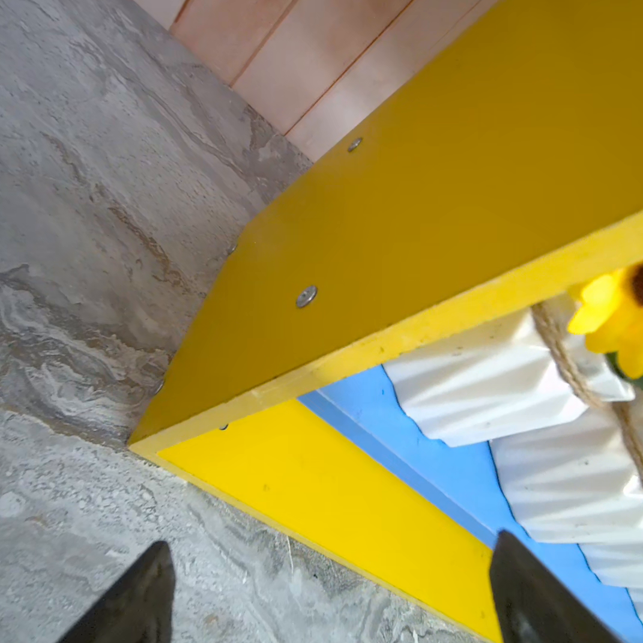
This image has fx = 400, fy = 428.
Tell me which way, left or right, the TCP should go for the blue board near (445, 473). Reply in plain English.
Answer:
Easy: right.
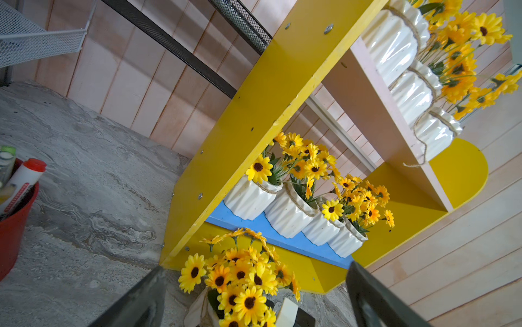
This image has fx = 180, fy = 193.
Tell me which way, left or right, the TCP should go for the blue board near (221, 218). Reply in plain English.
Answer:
Easy: left.
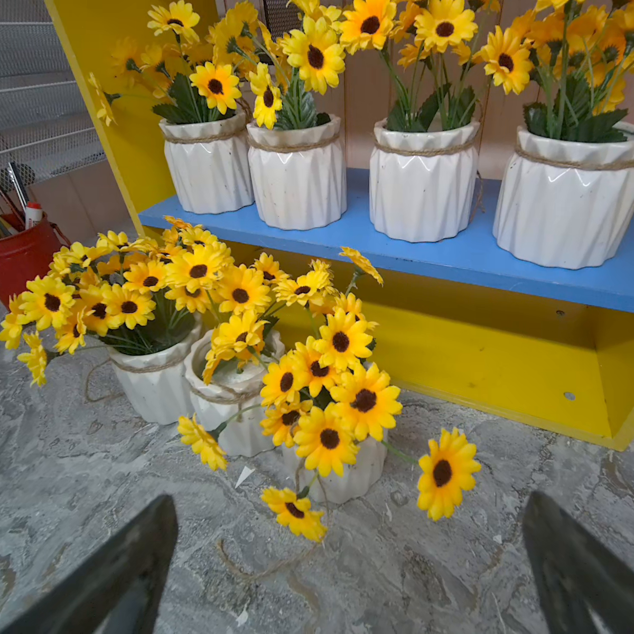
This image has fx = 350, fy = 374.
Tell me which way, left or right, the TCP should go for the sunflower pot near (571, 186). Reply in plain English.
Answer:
Easy: right.
